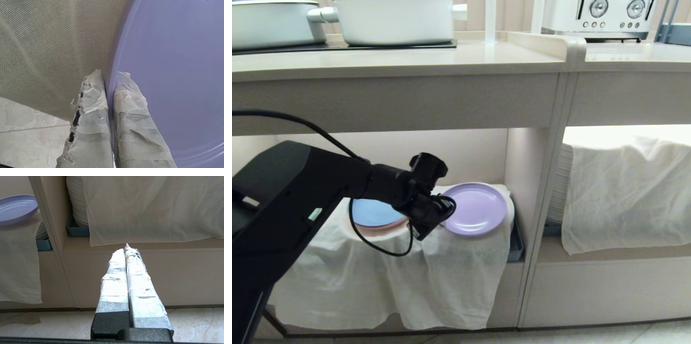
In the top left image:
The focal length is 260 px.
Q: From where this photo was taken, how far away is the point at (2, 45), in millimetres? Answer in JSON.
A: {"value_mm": 134}
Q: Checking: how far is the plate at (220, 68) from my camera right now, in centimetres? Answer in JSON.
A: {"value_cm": 18.7}
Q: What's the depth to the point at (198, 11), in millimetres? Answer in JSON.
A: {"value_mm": 159}
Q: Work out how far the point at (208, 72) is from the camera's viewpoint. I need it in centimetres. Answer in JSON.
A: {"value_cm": 18.3}
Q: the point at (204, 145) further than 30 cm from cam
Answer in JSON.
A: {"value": false}
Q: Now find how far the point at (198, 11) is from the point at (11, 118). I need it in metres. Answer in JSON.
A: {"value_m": 0.607}
